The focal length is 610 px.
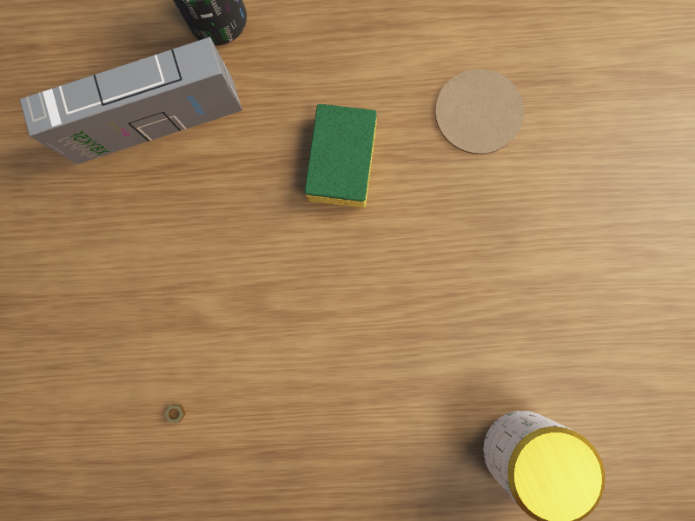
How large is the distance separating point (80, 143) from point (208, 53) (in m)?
0.156

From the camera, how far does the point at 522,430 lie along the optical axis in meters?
0.492

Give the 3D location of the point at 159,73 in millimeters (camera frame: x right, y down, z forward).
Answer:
(-166, -165, 537)

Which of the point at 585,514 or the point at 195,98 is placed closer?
the point at 585,514

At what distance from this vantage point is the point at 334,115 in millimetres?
585

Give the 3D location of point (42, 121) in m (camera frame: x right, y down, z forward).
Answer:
(-0.268, -0.123, 0.536)

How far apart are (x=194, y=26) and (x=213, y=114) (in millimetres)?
85

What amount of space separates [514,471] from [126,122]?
0.455 meters

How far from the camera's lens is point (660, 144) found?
23.82 inches

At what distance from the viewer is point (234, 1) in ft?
1.907

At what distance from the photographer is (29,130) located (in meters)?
0.535

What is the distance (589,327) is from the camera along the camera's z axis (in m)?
0.586

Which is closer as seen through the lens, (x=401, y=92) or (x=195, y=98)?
(x=195, y=98)

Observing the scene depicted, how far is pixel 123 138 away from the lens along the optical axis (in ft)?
1.967

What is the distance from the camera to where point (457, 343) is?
0.588 metres

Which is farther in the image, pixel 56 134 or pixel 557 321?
pixel 557 321

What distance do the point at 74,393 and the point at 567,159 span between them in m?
0.539
